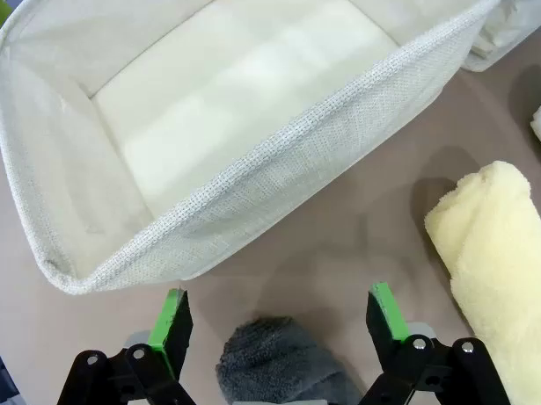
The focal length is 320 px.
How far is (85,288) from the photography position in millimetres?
116

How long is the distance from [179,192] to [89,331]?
16.7 centimetres

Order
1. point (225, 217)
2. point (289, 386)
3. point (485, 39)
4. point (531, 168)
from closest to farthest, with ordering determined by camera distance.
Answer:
point (225, 217) → point (289, 386) → point (485, 39) → point (531, 168)

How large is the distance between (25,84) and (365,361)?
333mm

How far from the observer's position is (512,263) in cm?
15.4

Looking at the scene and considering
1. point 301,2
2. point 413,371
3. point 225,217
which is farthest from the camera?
point 301,2

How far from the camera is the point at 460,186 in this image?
0.618 feet

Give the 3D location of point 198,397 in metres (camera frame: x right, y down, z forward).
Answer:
(-0.063, 0.170, 0.237)

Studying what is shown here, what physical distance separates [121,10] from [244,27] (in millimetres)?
113

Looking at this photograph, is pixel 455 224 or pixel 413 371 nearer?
pixel 413 371

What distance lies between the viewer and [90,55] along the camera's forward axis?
236 millimetres

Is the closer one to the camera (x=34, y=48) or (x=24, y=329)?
(x=34, y=48)

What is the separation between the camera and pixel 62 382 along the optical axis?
10.09 inches

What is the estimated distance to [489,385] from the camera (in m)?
0.06

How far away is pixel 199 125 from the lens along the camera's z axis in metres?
0.26

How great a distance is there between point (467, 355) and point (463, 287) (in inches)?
4.89

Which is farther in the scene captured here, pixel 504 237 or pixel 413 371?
pixel 504 237

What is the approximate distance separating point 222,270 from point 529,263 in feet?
0.73

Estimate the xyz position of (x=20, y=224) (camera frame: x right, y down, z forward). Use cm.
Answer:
(-28.5, 2.4, 28.4)

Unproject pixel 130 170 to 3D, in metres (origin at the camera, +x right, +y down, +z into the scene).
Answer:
(-0.123, -0.028, 0.263)

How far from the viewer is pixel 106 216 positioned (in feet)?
0.64

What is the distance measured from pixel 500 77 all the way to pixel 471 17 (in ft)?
0.59

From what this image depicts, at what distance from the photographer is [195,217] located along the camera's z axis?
0.12 m
